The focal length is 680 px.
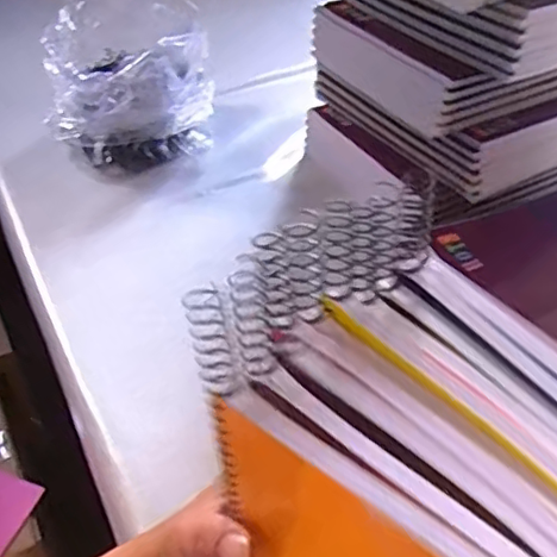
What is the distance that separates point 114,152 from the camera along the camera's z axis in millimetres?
745

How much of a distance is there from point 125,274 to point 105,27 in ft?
1.005

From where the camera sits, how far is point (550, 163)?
0.644m

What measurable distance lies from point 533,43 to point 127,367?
48.9 cm

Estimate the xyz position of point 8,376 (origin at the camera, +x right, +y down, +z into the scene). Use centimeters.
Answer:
(-43.7, 15.7, 111.0)

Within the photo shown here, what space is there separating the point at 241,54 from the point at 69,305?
788mm

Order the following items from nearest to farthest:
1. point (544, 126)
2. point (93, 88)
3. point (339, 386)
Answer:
point (339, 386) < point (544, 126) < point (93, 88)

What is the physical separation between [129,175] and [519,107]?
1.367 ft

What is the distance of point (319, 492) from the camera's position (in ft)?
1.274

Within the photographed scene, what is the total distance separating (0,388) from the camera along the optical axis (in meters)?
1.112

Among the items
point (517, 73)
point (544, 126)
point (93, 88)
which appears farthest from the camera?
point (93, 88)

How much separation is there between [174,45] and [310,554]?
0.516 metres

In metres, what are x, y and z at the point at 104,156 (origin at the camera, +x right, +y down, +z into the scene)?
(-0.196, -0.137, 0.751)

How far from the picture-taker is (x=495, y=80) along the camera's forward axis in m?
0.566

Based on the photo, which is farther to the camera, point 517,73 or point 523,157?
point 523,157

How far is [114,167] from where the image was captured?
75.9 cm

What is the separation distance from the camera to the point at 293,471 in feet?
1.276

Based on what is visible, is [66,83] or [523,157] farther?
[66,83]

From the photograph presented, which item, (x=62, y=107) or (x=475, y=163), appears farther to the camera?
(x=62, y=107)

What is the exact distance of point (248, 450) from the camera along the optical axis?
0.386 metres

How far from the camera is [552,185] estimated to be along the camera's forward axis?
657 millimetres

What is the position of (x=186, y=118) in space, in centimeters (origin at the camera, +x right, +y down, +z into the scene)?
(-10.5, -18.3, 76.2)

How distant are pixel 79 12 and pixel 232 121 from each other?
224 millimetres
